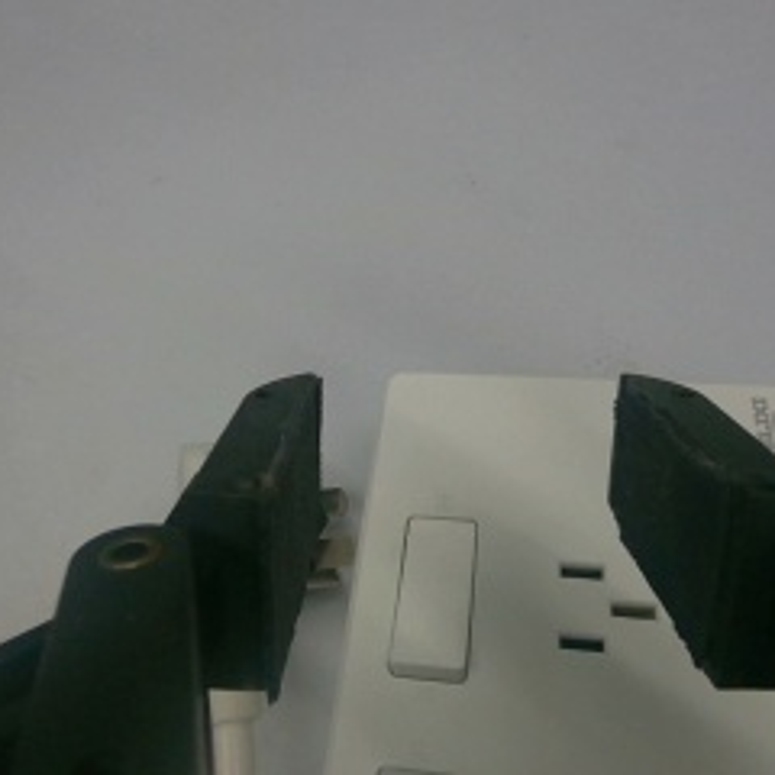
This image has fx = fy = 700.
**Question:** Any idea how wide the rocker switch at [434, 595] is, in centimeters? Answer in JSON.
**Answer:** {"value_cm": 1.4}

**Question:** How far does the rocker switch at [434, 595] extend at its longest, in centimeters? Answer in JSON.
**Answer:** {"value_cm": 3.0}

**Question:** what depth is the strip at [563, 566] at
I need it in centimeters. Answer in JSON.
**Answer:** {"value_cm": 12.8}

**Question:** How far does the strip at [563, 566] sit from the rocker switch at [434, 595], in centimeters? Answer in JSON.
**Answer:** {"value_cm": 2.4}

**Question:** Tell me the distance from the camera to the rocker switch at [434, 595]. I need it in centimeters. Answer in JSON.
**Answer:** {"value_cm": 12.8}

